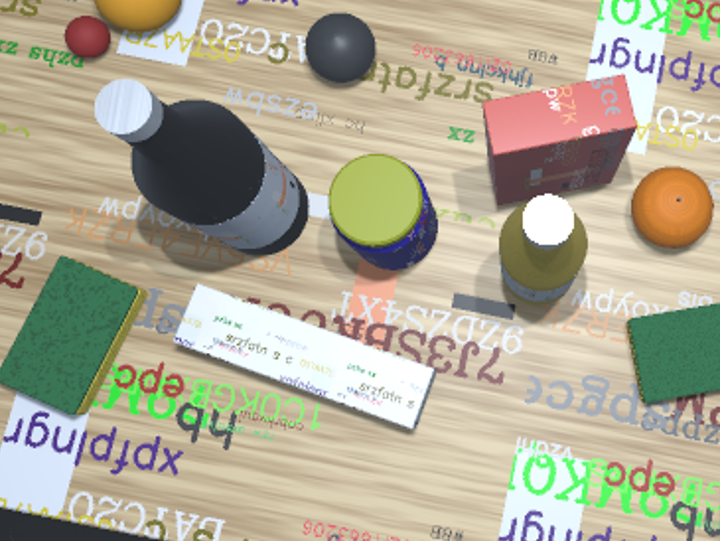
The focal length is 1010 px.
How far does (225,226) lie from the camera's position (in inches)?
27.74

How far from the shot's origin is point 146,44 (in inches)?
34.61

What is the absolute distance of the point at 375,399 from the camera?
778mm

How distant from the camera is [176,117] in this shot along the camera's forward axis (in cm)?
59.0

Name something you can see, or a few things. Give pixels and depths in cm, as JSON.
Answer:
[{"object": "box", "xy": [306, 356], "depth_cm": 79.0}, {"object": "ball", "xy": [87, 36], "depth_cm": 85.1}]

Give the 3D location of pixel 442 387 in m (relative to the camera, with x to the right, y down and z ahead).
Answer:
(0.066, 0.092, 0.808)

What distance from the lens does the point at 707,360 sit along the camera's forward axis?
75.5 centimetres

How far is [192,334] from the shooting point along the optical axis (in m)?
0.805

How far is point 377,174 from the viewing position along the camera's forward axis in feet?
2.321

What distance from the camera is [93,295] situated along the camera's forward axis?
830 millimetres
